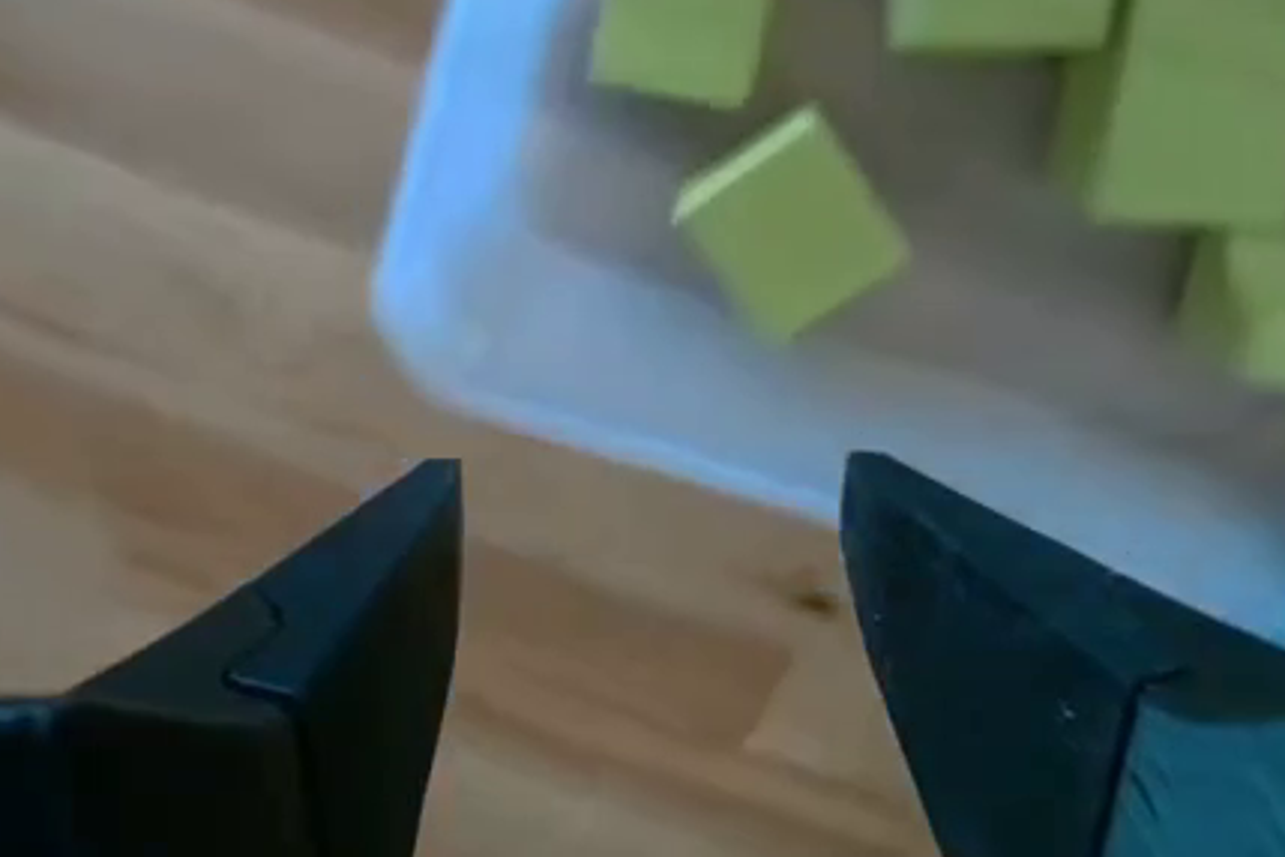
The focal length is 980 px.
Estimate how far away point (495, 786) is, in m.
0.268
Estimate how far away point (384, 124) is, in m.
0.209
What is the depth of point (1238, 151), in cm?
16.4
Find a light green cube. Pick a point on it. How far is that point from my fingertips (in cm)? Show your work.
Where the fingertips would meet: pixel (662, 495), depth ≈ 10.9 cm
Light green cube: pixel (789, 223), depth ≈ 17.7 cm
Ahead = object depth − fingertip depth = 17.7 − 10.9 = 6.8 cm
Right of the fingertips ≈ 3.0 cm
Down from the fingertips ≈ -3.8 cm
Distance = √(ahead² + right² + down²) = √(6.8² + 3.0² + (-3.8)²) = 8.3 cm
